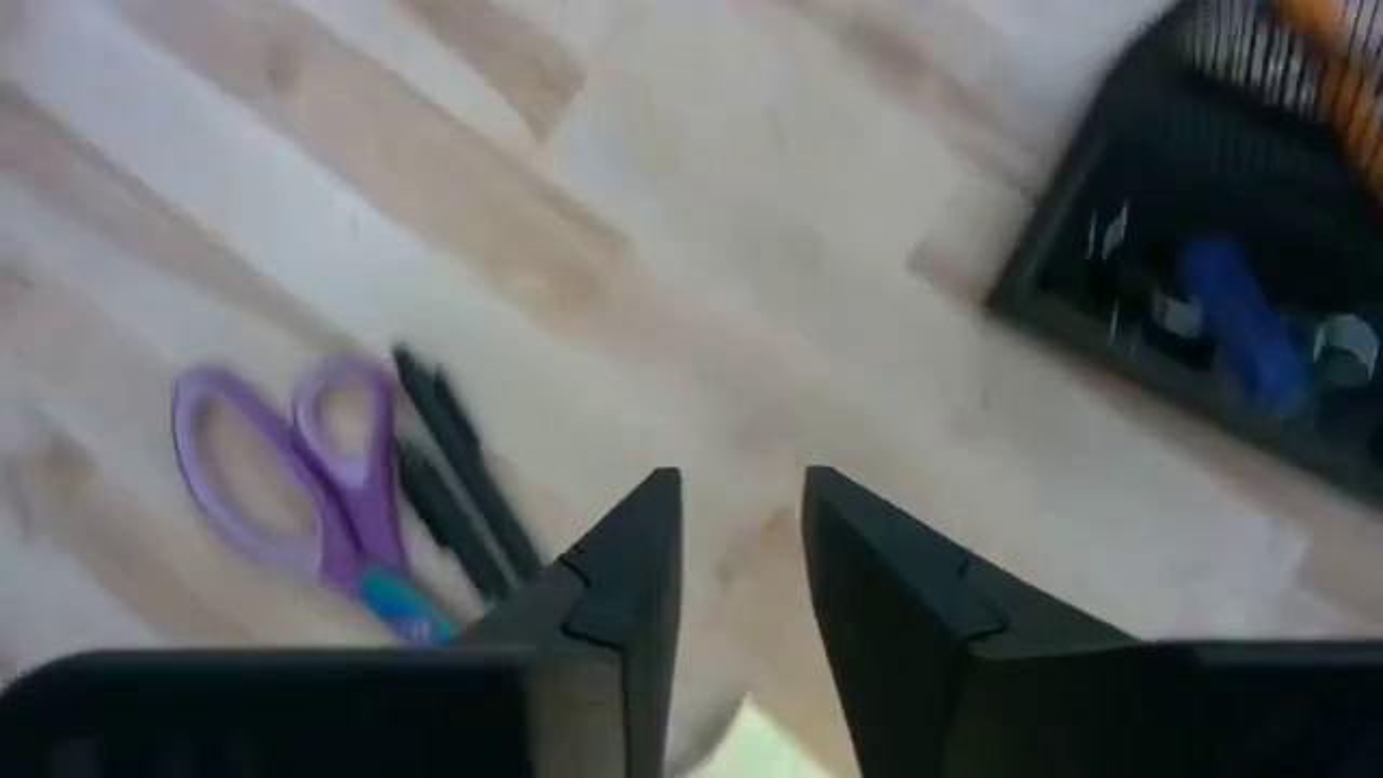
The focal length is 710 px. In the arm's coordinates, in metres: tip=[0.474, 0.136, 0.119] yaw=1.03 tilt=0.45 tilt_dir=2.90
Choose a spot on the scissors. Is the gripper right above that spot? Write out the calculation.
Scissors: pixel (348, 554)
Spot straight below the gripper: (772, 466)
Gap right in the image ≈ -0.142 m
Gap up in the image ≈ -0.030 m
Image right, in the arm's axes = (cos(yaw), sin(yaw)) = (cos(1.03), sin(1.03)) = (0.515, 0.857)
Image up, in the arm's axes = (-sin(yaw), cos(yaw)) = (-0.857, 0.515)
Move = gap right * image right + gap up * image up = -0.142 * (0.515, 0.857) + (-0.030) * (-0.857, 0.515) = (-0.047, -0.137) m
New position = tip + move = (0.474, 0.136) + (-0.047, -0.137) = (0.427, -0.001) m
Length of the move = sqrt((-0.047)^2 + (-0.137)^2) = 0.145 m
Lined up (within 0.02 m)? 0.145 >= 0.02, so no
